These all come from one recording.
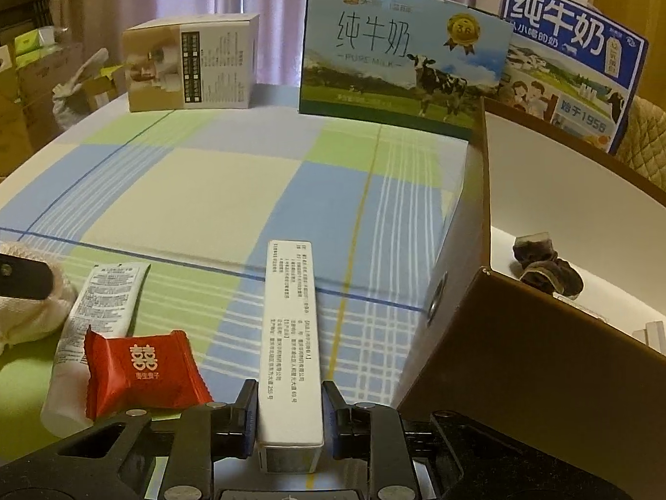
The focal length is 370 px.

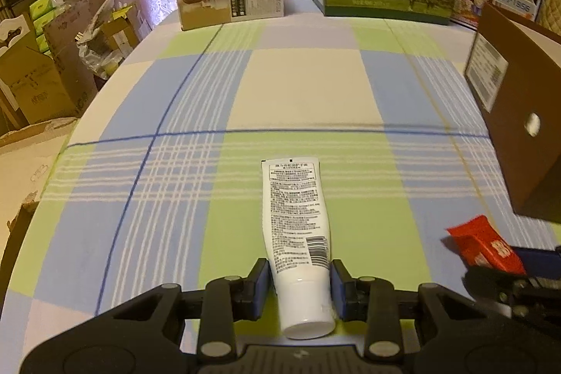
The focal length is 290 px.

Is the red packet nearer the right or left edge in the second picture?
Right.
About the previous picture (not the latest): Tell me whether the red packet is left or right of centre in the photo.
Left.
